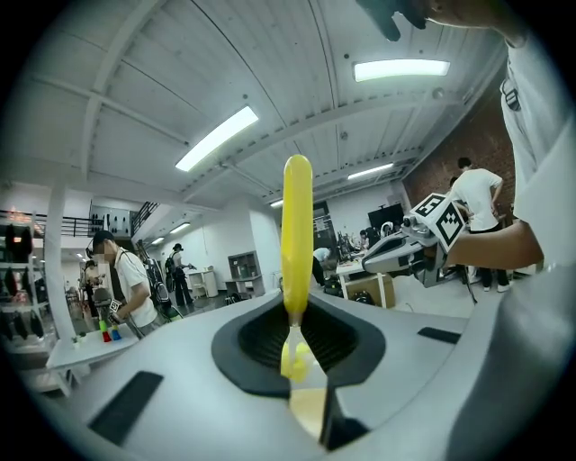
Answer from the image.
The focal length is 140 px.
Give the depth of point (189, 227) relative to the camera. In m, please.
=> roughly 4.12 m
At which pixel can you see the yellow handle, and how far away, in m?
=> (297, 225), 0.07 m
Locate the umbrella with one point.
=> I can't spot any umbrella.
